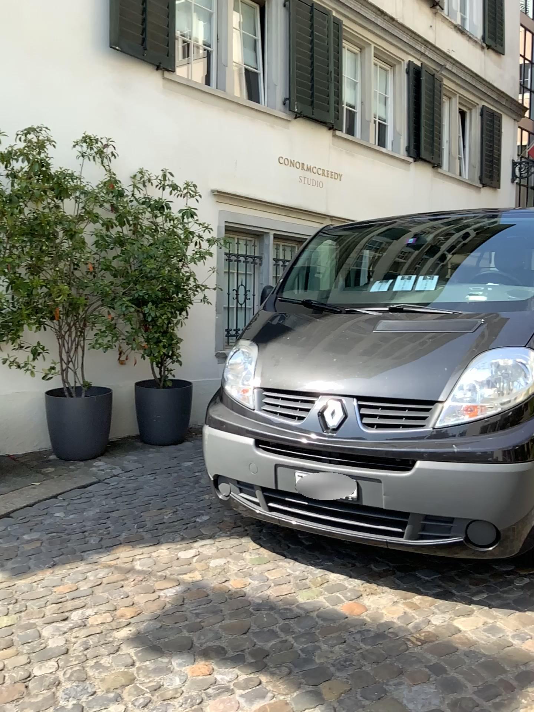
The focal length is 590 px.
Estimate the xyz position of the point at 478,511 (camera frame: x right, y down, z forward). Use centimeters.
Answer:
(89, 67, 250)

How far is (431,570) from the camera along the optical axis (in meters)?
2.98

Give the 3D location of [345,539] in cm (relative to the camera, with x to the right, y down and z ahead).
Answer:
(42, 101, 322)

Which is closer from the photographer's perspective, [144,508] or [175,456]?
[144,508]

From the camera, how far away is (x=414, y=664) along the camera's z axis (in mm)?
2170

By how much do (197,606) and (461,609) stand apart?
1138 millimetres

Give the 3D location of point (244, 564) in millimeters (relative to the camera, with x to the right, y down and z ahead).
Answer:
(-117, 1059, 2975)

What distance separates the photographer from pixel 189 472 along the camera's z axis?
449 cm

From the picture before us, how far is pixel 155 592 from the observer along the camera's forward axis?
2.70 meters

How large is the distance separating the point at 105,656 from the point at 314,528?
133 cm

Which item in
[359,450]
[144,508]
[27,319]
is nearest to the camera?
[359,450]

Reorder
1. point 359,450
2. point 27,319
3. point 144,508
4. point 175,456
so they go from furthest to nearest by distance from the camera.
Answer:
point 175,456, point 27,319, point 144,508, point 359,450

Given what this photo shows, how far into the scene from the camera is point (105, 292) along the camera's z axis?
15.7ft

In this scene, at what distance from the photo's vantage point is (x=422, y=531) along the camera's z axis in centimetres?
299

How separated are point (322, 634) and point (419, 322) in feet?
4.98

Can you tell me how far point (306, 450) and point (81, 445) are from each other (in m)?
2.69

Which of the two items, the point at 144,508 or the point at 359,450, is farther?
the point at 144,508

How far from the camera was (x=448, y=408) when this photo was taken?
2.56 m

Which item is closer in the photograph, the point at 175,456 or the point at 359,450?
the point at 359,450

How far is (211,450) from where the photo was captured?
331cm

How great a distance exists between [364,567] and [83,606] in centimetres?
135

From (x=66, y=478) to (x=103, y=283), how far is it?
59.6 inches

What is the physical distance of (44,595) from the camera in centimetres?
268
